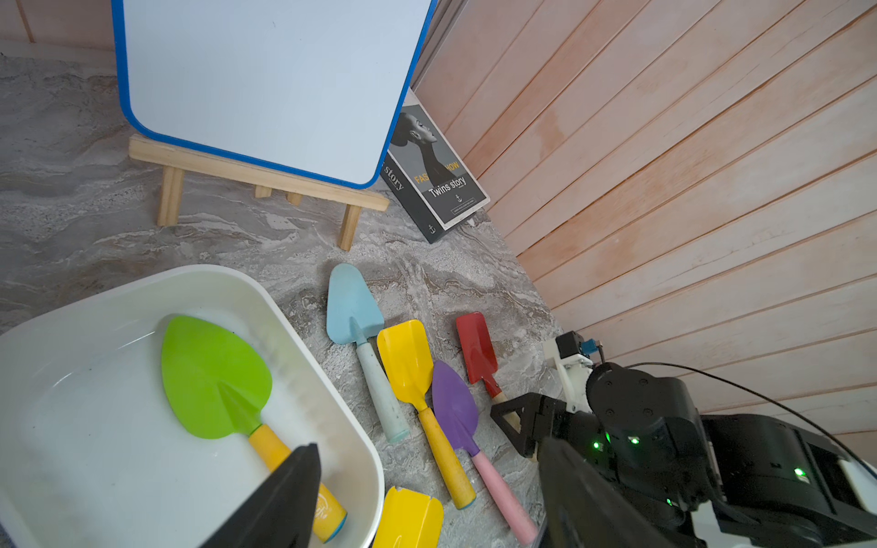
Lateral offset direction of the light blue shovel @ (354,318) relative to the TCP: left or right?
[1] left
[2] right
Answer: [1] left
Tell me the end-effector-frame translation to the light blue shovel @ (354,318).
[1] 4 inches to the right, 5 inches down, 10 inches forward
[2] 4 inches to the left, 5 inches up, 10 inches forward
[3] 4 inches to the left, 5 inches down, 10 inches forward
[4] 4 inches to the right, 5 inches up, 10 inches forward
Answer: [3] 4 inches to the left, 5 inches down, 10 inches forward
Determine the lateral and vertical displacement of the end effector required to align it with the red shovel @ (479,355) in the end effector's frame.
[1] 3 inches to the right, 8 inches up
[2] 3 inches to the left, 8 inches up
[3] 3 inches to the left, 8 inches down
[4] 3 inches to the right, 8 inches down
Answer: [4] 3 inches to the right, 8 inches down
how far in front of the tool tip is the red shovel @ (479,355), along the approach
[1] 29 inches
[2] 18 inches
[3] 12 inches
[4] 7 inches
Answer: [3] 12 inches
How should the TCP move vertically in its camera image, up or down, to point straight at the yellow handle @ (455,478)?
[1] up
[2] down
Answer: [2] down
